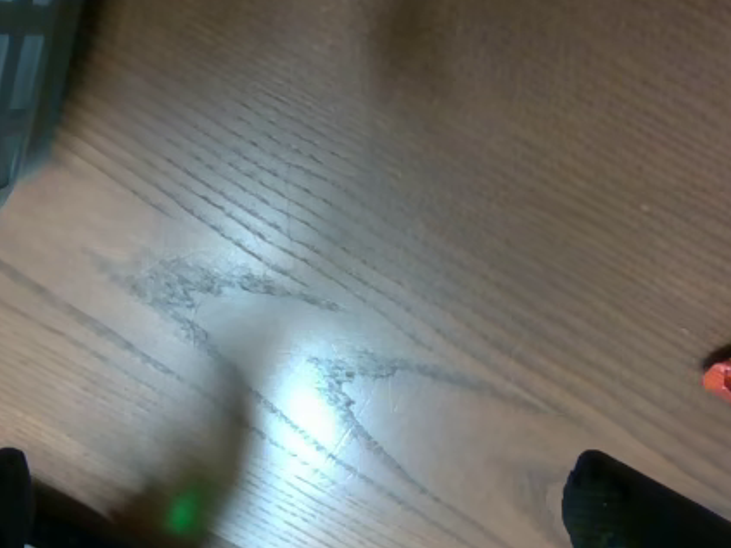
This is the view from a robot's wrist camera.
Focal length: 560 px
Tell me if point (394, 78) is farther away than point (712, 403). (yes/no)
No.
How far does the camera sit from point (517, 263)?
25.1 centimetres, roughly.
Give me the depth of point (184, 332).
About 27.0 centimetres from the camera.
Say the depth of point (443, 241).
Approximately 24.9 centimetres.
